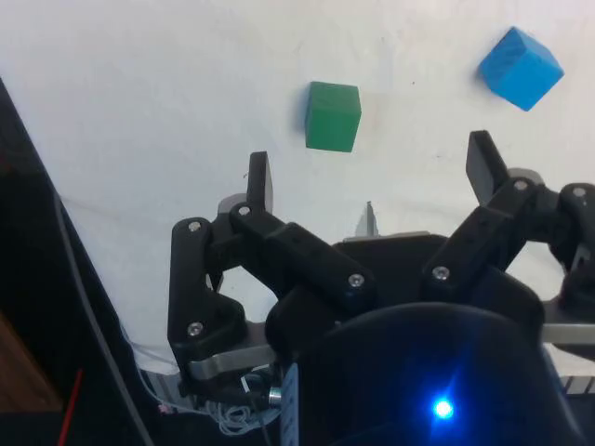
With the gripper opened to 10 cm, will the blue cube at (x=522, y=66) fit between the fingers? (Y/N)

Y

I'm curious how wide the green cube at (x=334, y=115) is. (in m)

Somewhere near 0.052 m.

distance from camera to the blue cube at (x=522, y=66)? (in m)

Roughly 0.522 m from the viewpoint.

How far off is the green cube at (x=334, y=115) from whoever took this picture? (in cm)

The camera is 55.7 cm from the green cube at (x=334, y=115).

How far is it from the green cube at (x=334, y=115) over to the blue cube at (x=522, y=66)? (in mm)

Around 177 mm.

